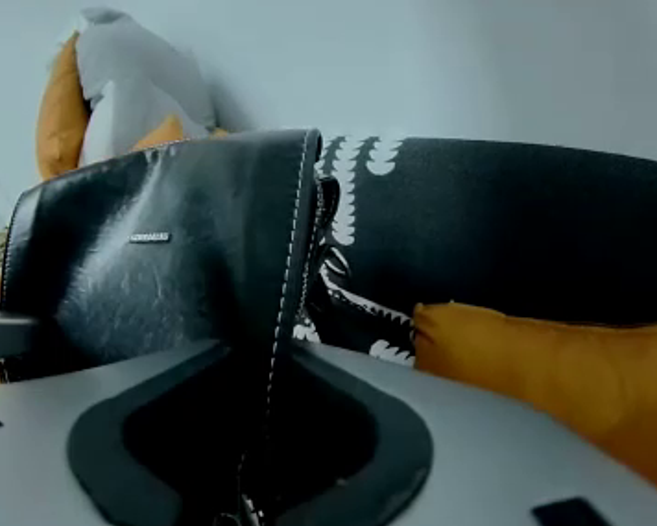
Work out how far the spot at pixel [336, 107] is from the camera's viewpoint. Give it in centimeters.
41.8 cm
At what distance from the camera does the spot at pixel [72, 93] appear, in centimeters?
31.6 cm
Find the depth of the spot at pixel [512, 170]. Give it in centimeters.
29.2 cm
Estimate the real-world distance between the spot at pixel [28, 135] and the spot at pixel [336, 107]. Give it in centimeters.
162.1 cm
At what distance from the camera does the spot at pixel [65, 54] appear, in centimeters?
31.4 cm
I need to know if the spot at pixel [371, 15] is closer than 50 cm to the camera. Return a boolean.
true
